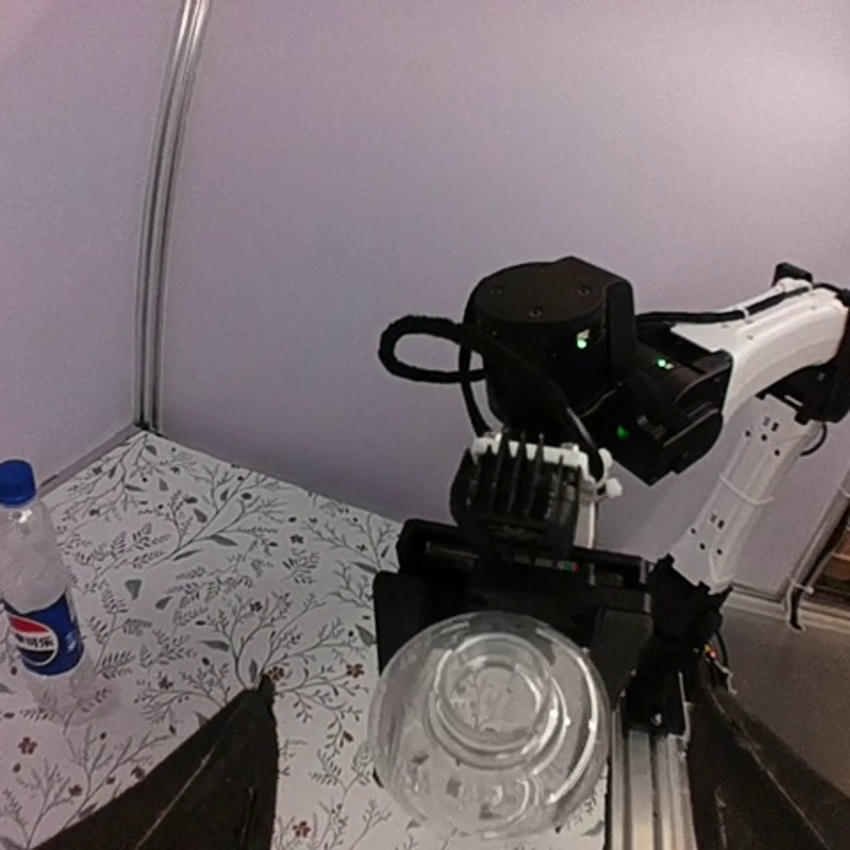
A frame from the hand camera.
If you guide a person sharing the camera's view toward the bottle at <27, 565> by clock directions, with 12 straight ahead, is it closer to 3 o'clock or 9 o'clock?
9 o'clock
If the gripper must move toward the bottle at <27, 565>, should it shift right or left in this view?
left
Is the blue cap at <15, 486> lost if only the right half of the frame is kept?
yes
